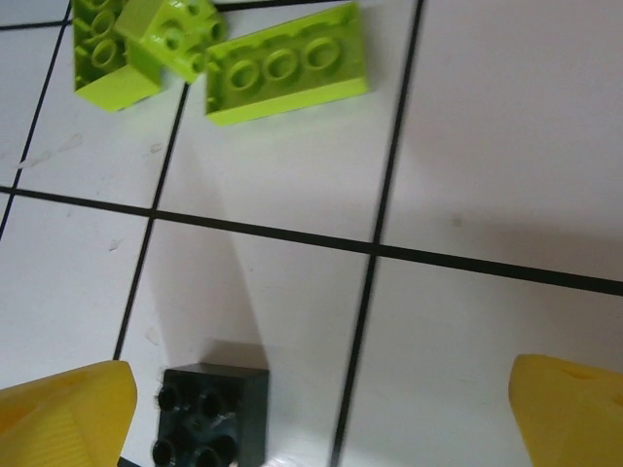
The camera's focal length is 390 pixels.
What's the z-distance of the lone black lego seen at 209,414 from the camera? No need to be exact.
117 mm.
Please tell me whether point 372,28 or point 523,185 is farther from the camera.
Point 372,28.
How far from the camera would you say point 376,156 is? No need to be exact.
137 mm.
